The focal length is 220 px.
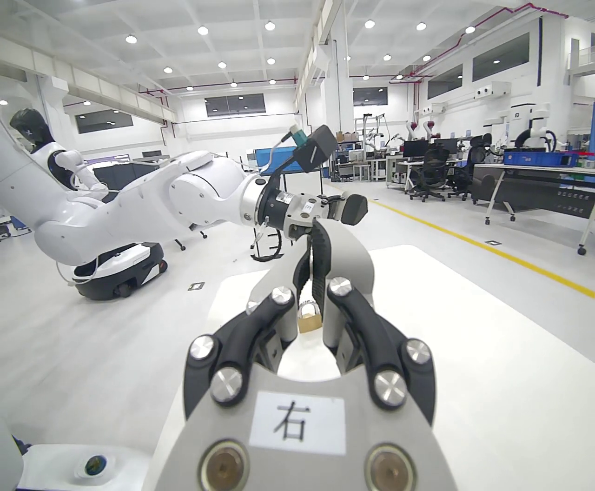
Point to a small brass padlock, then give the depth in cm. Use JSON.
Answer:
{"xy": [308, 318], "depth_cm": 40.8}

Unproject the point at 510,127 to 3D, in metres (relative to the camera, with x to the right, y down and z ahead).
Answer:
(3.008, -1.545, 3.171)

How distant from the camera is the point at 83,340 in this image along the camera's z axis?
1.537 meters

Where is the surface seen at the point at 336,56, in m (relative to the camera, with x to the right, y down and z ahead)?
(0.643, -3.841, 4.744)

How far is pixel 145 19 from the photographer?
3.521 meters

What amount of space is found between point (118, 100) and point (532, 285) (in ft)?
27.022

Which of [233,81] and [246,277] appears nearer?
[246,277]

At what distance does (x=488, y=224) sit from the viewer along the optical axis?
2780 mm

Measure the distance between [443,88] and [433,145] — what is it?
3.722 m

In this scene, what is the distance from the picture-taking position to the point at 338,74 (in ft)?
15.977

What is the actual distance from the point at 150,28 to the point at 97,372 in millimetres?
5576

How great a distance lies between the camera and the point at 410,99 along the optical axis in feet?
21.854

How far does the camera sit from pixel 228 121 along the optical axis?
21.144 ft

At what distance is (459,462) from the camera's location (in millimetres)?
200

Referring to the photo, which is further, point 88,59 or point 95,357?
point 88,59

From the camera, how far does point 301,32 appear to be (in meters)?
4.707

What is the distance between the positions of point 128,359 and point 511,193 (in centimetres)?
405.1

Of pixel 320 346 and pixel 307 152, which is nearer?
pixel 307 152
